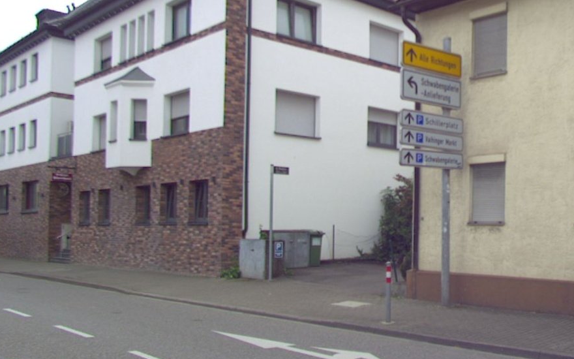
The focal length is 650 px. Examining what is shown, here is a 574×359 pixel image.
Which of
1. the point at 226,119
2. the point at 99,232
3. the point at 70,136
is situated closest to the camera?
the point at 226,119

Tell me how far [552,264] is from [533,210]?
976 mm

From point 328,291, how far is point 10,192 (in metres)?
25.6

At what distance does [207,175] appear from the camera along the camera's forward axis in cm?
1966

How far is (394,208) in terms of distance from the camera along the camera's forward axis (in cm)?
2195

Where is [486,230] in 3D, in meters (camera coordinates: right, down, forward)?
(3.66, 0.91, 11.54)

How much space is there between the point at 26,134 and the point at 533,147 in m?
27.9

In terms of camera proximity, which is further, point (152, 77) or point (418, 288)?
point (152, 77)

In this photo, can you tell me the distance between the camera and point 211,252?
1926 cm

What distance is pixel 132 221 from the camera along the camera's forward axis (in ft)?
77.8

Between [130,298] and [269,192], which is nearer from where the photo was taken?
[130,298]

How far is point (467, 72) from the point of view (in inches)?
478

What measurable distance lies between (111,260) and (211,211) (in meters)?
7.16

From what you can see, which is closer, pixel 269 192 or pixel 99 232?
pixel 269 192

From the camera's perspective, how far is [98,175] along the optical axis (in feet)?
86.4

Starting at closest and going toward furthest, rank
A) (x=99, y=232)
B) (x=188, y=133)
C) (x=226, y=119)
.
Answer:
(x=226, y=119) → (x=188, y=133) → (x=99, y=232)

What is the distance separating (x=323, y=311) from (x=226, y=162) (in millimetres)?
8433

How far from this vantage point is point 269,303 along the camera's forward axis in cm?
1297

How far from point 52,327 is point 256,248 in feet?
26.2

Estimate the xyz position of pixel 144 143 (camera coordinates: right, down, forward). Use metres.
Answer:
(-4.57, -1.12, 22.94)

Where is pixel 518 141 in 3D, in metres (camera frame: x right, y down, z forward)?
(4.12, -0.67, 11.12)

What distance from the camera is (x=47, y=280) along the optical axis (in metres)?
21.5

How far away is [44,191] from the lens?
31.3 metres
